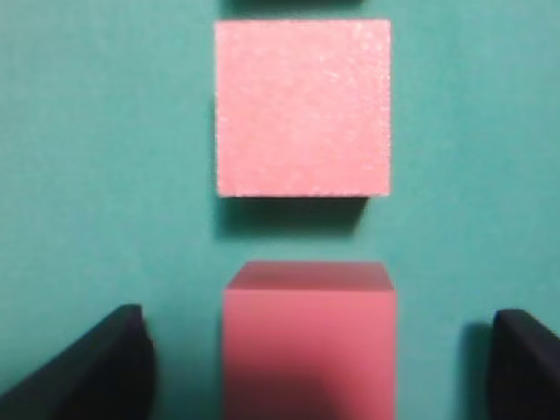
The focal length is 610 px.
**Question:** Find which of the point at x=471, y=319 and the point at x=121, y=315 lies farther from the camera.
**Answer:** The more distant is the point at x=471, y=319.

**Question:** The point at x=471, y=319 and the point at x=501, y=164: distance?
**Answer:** Around 3.5 cm, point to point.

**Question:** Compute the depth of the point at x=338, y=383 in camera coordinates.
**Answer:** Estimated at 10.8 cm.

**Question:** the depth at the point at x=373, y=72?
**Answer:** Depth: 10.3 cm.

